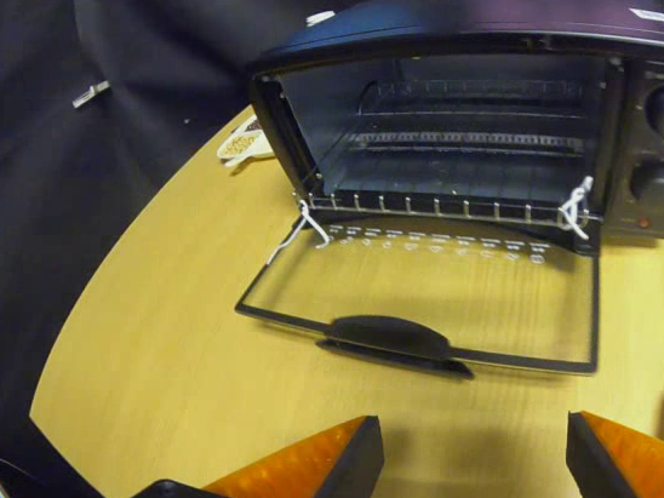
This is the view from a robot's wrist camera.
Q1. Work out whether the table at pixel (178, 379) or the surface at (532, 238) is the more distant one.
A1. The table at pixel (178, 379)

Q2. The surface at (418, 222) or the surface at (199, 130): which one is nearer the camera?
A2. The surface at (418, 222)

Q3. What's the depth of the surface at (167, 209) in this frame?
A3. Approximately 0.578 m

